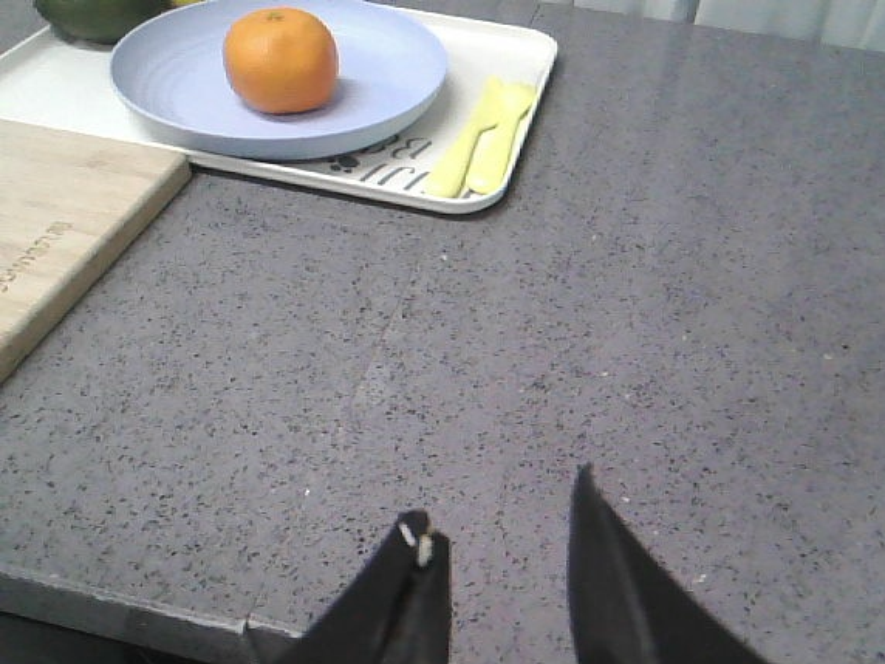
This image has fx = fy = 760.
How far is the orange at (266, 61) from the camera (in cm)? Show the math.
Real size ≈ 7.2 cm
Edges: (225, 61), (338, 61)
Size in pixels = 338 - 225 = 113 px
Distance = focal length × real size / size in pixels = 760 × 7.2 / 113 = 48.4 cm
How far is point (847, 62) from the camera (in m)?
0.651
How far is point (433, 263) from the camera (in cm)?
43.0
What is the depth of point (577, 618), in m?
0.106
